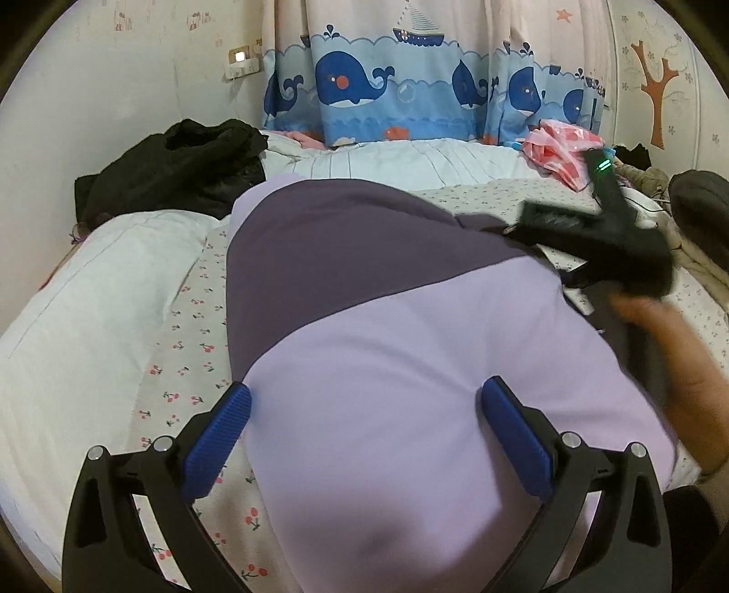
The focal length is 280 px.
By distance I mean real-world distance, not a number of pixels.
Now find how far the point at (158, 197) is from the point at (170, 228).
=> 15.5 centimeters.
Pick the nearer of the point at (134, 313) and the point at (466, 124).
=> The point at (134, 313).
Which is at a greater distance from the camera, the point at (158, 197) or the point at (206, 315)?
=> The point at (158, 197).
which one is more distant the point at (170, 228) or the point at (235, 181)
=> The point at (235, 181).
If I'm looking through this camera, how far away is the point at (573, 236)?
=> 12.8 centimeters.
